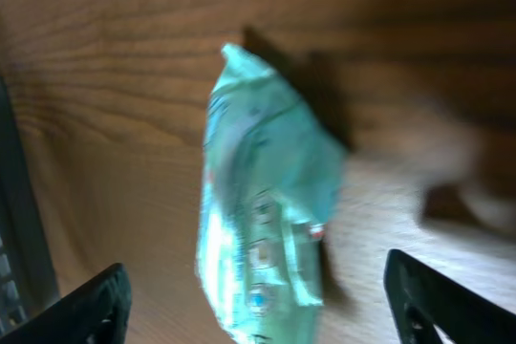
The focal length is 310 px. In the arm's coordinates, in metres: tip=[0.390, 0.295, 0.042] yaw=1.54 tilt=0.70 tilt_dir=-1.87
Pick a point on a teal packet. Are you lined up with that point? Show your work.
Teal packet: at (273, 157)
Where the gripper would land if it went straight down: (283, 258)
Error right in the image ~ -0.005 m
Error up in the image ~ 0.036 m
Image right, in the arm's axes = (cos(yaw), sin(yaw)) = (cos(1.54), sin(1.54)) = (0.031, 1.000)
Image up, in the arm's axes = (-sin(yaw), cos(yaw)) = (-1.000, 0.031)
Move = error right * image right + error up * image up = -0.005 * (0.031, 1.000) + 0.036 * (-1.000, 0.031) = (-0.036, -0.004) m
Target = tip + move = (0.390, 0.295) + (-0.036, -0.004) = (0.354, 0.291) m
Length of the move = sqrt((-0.036)**2 + (-0.004)**2) = 0.036 m
Lined up (within 0.02 m)? 0.036 >= 0.02, so no
